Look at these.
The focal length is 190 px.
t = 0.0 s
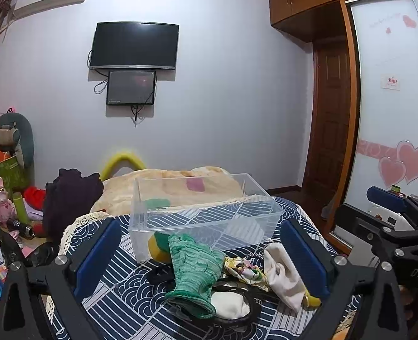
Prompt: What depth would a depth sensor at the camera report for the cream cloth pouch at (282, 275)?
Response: The cream cloth pouch at (282, 275) appears at a camera distance of 22cm.

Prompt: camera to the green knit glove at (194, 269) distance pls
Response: The camera sees the green knit glove at (194, 269) at a depth of 19cm.

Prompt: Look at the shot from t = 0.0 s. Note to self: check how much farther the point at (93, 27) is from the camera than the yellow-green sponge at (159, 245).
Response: Depth-wise, the point at (93, 27) exceeds the yellow-green sponge at (159, 245) by 83cm.

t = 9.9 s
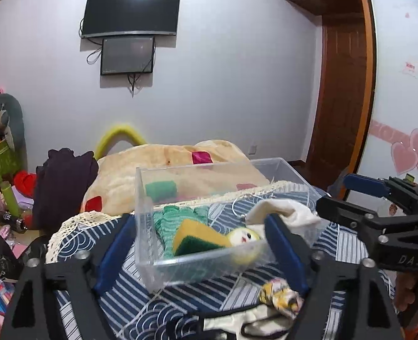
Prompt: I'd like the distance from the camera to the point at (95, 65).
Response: The point at (95, 65) is at a depth of 108cm.

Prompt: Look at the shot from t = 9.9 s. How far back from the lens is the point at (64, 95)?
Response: The camera is separated from the point at (64, 95) by 107cm.

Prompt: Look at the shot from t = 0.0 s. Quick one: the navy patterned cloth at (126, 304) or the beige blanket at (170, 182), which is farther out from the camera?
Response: From the camera's viewpoint, the farther of the beige blanket at (170, 182) and the navy patterned cloth at (126, 304) is the beige blanket.

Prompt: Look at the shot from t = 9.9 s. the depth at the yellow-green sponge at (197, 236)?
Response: Along the camera's viewing axis, the yellow-green sponge at (197, 236) is 19cm out.

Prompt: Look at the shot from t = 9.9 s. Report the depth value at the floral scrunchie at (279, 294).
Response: The floral scrunchie at (279, 294) lies at roughly 16cm from the camera.

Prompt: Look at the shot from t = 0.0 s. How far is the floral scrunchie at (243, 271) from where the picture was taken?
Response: The distance between the lens and the floral scrunchie at (243, 271) is 21cm.

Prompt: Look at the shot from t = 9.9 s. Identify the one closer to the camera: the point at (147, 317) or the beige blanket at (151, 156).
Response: Of the point at (147, 317) and the beige blanket at (151, 156), the shallower in depth is the point at (147, 317).

